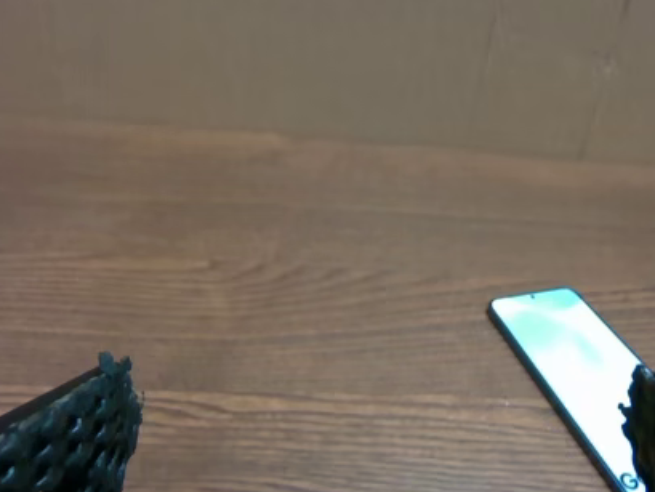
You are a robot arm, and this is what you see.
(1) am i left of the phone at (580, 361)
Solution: yep
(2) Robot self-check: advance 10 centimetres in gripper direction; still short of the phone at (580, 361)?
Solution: yep
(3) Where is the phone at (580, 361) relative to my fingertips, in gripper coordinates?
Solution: right by 12.4 centimetres, down by 16.2 centimetres and forward by 18.6 centimetres
